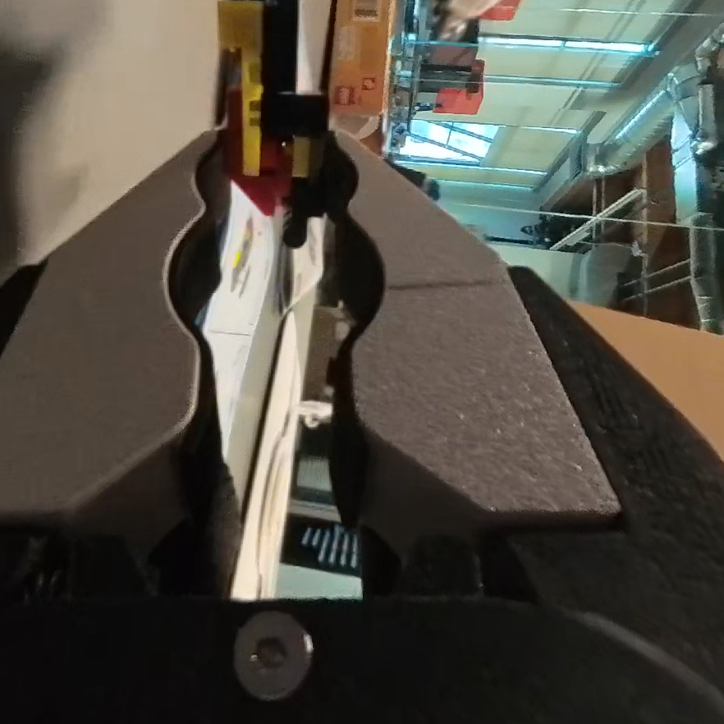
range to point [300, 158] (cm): 12.2
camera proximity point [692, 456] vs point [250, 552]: point [692, 456]
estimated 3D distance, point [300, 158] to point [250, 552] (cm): 33.7
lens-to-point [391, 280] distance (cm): 9.4
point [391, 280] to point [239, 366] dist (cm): 22.2
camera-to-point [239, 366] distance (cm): 30.7
